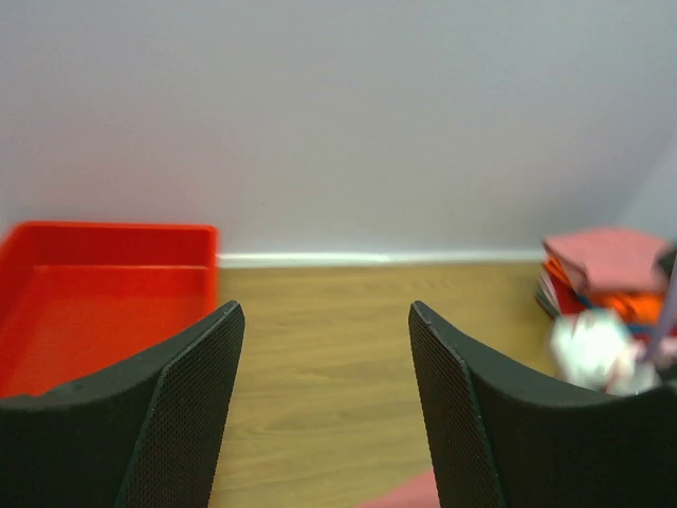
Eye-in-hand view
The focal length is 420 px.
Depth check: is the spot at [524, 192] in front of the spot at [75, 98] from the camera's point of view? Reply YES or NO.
NO

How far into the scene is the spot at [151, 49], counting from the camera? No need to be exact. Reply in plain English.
Looking through the camera, the spot at [151, 49] is about 524 millimetres away.

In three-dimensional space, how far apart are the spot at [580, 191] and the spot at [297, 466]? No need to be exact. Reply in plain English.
Going straight from the spot at [580, 191] to the spot at [297, 466] covers 776 millimetres.

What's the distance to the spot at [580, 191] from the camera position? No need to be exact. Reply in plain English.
From the look of it, the spot at [580, 191] is 862 millimetres from the camera.

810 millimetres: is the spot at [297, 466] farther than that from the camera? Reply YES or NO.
NO

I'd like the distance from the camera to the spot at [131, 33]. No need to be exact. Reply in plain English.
The spot at [131, 33] has a depth from the camera of 508 millimetres.

